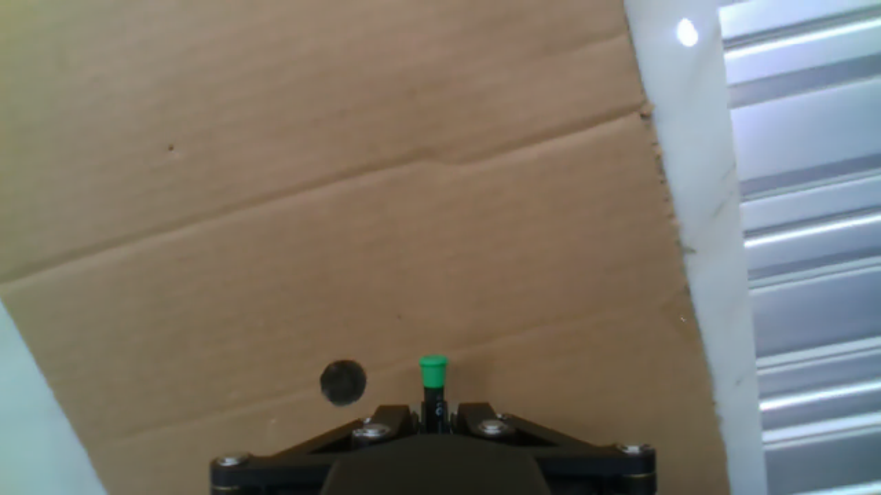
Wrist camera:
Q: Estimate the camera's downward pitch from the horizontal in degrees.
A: 73
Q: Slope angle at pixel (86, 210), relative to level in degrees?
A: 1
